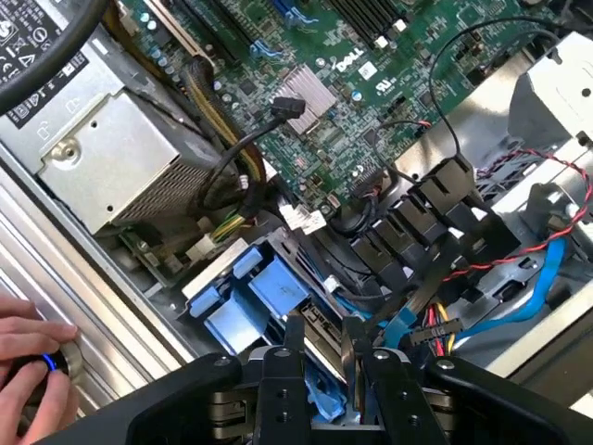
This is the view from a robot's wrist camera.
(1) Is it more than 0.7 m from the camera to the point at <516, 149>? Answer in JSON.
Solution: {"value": false}
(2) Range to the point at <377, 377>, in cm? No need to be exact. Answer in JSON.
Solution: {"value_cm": 10}
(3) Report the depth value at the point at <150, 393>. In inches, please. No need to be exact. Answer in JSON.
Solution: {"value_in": 3}
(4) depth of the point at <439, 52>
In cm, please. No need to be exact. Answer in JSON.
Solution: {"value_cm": 31}
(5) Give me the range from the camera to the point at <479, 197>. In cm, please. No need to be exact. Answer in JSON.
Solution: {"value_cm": 25}
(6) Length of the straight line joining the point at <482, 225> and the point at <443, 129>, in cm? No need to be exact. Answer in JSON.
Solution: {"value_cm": 13}
